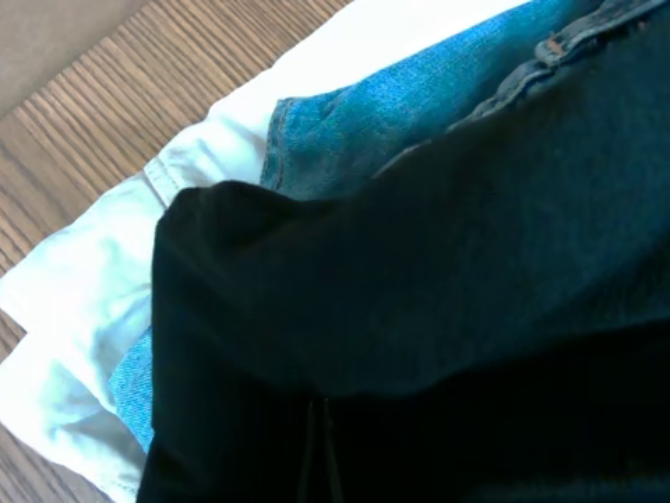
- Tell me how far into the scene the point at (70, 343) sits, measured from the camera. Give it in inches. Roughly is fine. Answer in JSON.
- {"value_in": 5}
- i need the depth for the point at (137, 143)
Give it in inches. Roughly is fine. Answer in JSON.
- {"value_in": 8}
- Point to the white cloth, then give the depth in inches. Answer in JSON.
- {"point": [84, 281], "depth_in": 6}
